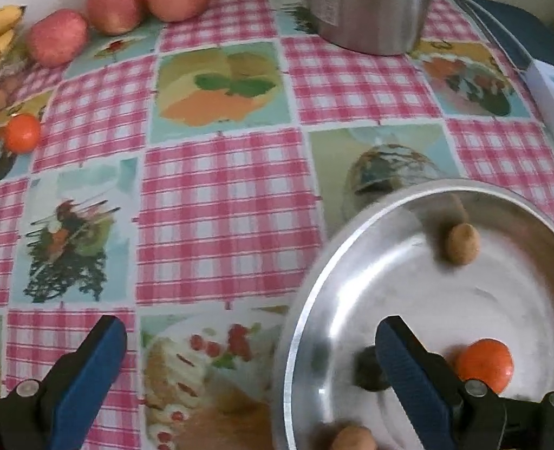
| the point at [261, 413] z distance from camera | 17.1 cm |
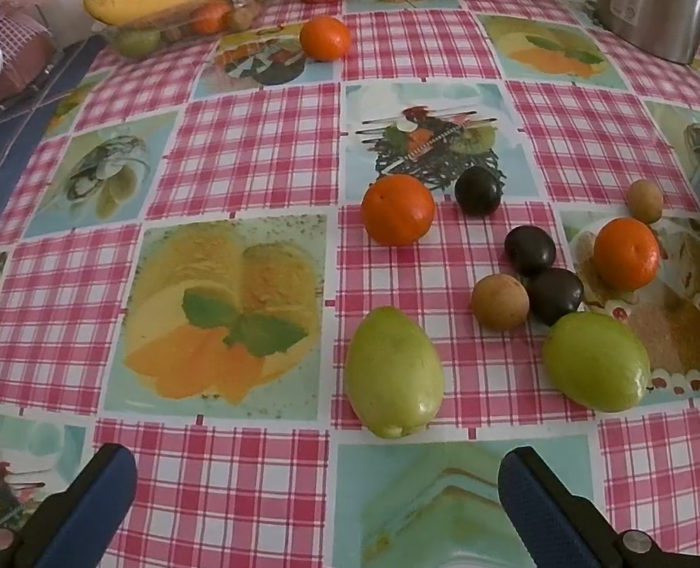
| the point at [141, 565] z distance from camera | 15.0 cm |
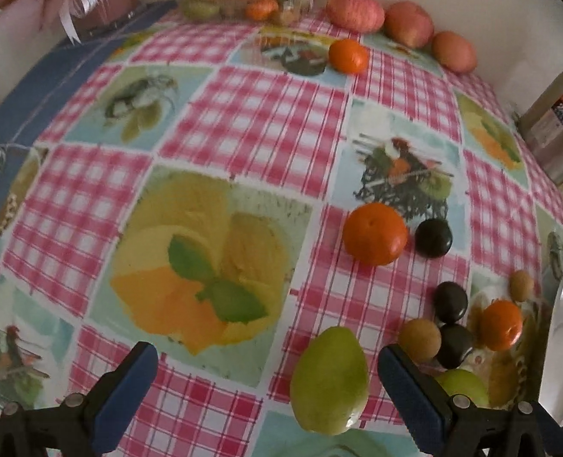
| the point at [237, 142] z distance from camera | 18.4 cm |
